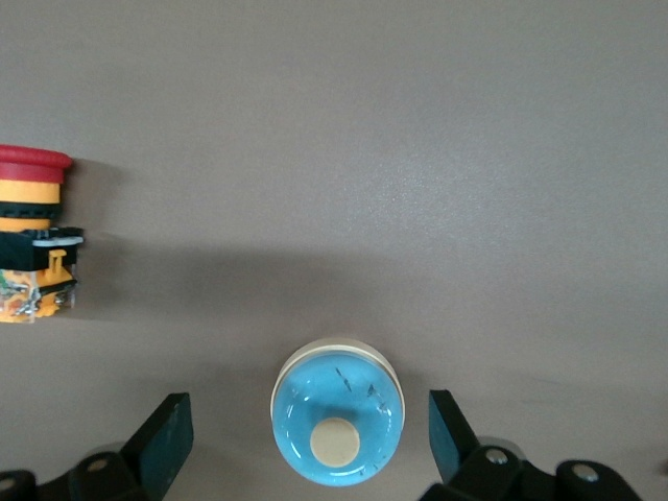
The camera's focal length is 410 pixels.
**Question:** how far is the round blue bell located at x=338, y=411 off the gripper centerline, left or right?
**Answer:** Right: 0.012 m.

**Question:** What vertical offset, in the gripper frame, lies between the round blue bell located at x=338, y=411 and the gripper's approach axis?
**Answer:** Down: 0.005 m.

